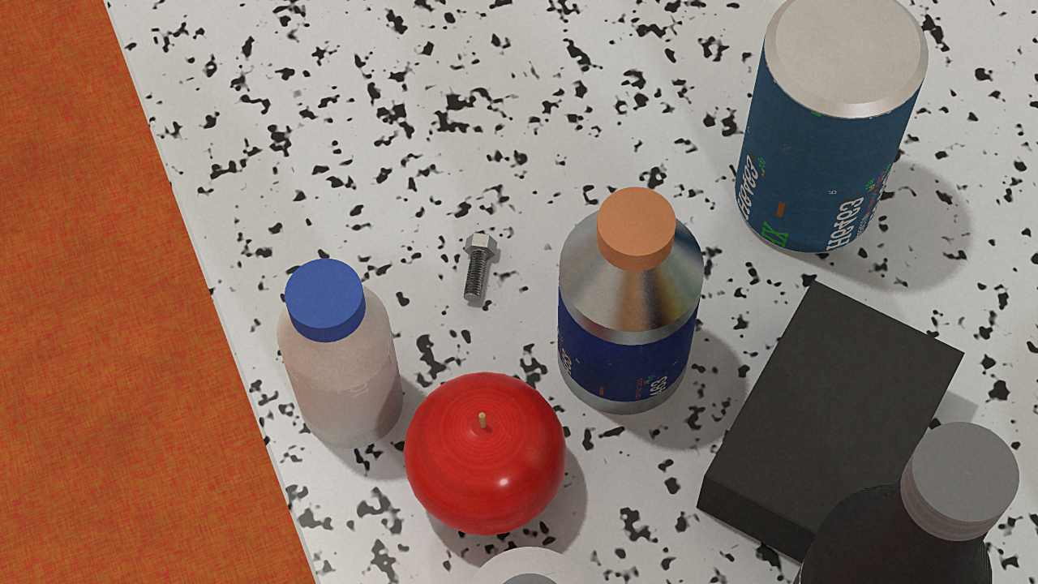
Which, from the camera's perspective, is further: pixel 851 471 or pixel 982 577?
pixel 851 471

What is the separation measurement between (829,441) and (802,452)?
0.49 inches

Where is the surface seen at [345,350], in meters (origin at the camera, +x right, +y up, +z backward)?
(-0.068, -0.023, -0.644)

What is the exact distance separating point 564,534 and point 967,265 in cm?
22.5

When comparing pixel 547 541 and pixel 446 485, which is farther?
pixel 547 541

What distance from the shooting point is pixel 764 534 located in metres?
0.686

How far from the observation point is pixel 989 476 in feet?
1.524

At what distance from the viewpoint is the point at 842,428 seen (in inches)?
26.62

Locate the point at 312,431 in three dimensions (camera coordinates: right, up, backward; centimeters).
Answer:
(-9.0, -6.1, -71.8)

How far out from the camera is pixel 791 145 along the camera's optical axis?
68.3cm

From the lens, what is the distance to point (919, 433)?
0.675 meters

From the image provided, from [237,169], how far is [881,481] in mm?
332

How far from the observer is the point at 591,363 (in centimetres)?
68.5

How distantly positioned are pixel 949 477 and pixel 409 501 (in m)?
0.297

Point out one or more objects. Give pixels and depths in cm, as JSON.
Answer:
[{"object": "can", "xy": [827, 119], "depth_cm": 65.5}, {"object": "bottle", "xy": [628, 302], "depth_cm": 64.1}]

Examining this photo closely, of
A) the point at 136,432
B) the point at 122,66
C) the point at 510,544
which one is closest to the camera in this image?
the point at 510,544

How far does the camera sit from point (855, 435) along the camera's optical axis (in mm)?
675

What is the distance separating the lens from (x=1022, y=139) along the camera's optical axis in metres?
0.784
